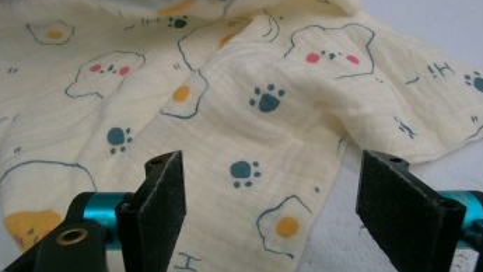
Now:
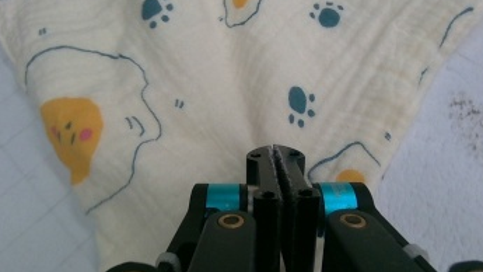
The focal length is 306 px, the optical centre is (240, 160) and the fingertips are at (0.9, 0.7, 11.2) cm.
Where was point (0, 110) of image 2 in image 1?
out of view
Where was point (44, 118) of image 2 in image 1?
[7, 228]
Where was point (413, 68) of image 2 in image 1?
[334, 138]
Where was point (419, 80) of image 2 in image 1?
[337, 150]
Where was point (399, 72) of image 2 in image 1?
[323, 142]
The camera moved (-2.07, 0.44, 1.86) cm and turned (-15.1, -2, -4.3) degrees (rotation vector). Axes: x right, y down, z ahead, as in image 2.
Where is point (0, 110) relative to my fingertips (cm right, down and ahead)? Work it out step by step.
Match in image 1: out of view, so can't triangulate
Depth by eye: about 13.3 cm
Right of the camera: about -10.6 cm
Down from the camera: about -2.2 cm
From the fingertips = (right, down, depth) - fingertips = (-10.6, -2.2, 13.3) - (0.9, 0.7, 11.2) = (-11.5, -2.9, 2.1) cm
Between the fingers? no
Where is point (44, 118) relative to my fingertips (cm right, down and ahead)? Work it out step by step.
Match in image 1: (7, 228)
Lens distortion: small
With the camera's turn undone = (7, 228) rotated by (15.1, 2, 4.3) degrees = (26, 129)
Disparity in x = 26 - 44 = -18 px
Pixels from centre = 26 - 240 = -214 px
Depth = (focal length * move right - pixels from centre * move ahead) / disparity = (306 * (-2.07) - (-214) * 1.86) / (-18) = (-633.42 - (-398.04)) / (-18) = -235.38 / (-18) = 13.1 cm
Right of the camera = (x - centre x) * depth / focal length = (44 - 240) * 13.1 / 306 = -8.4 cm
Down from the camera = (y - centre y) * depth / focal length = (118 - 160) * 13.1 / 306 = -1.8 cm
From the fingertips = (right, down, depth) - fingertips = (-8.4, -1.8, 13.1) - (0.9, 0.7, 11.2) = (-9.3, -2.5, 1.9) cm
Between the fingers? no
